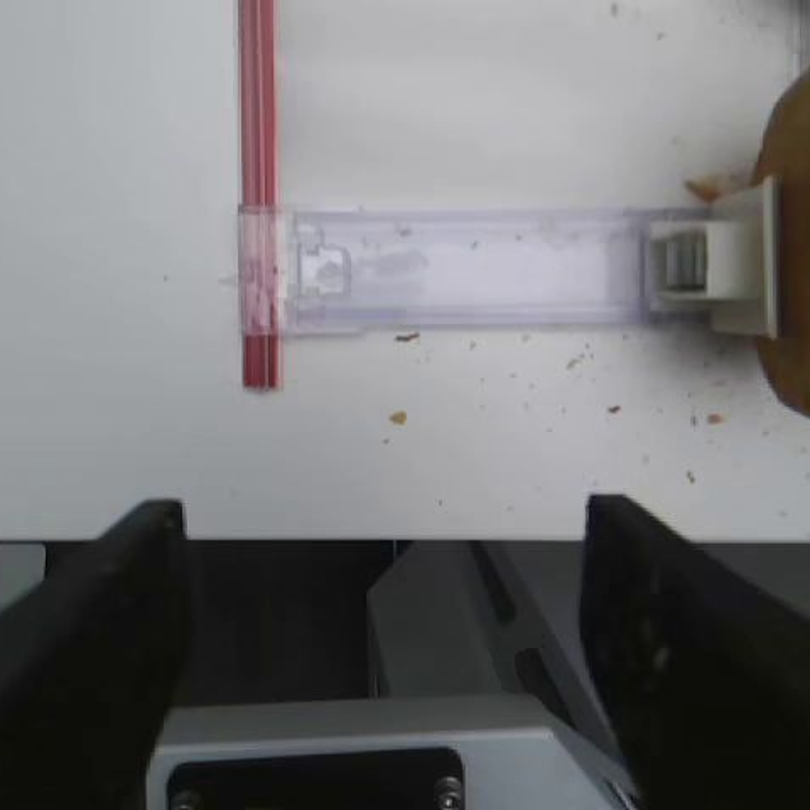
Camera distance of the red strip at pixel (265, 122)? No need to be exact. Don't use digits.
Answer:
Two hundred forty-seven millimetres
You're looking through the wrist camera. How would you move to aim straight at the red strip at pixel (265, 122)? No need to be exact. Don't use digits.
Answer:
Thirty-four millimetres left, then forty-seven millimetres up
